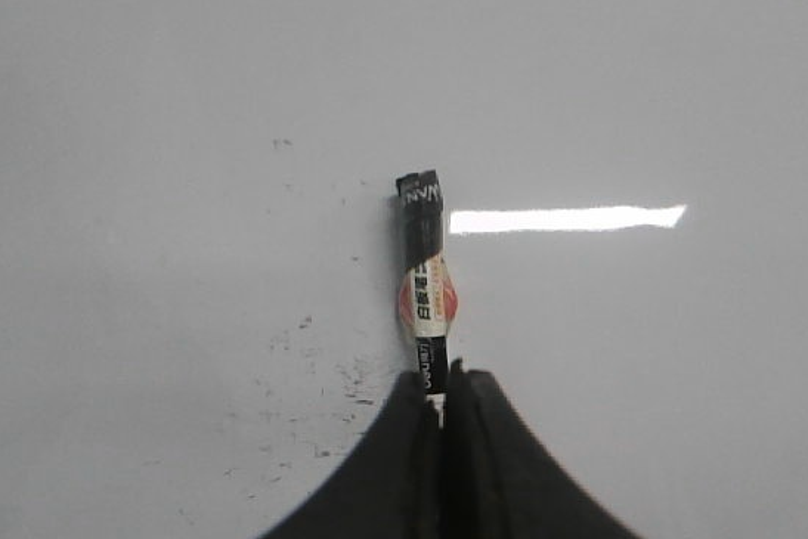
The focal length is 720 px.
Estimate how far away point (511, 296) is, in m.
0.374
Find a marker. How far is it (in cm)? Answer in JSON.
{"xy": [426, 297], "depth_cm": 33.0}
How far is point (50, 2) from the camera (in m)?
0.354
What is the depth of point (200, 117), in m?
0.361
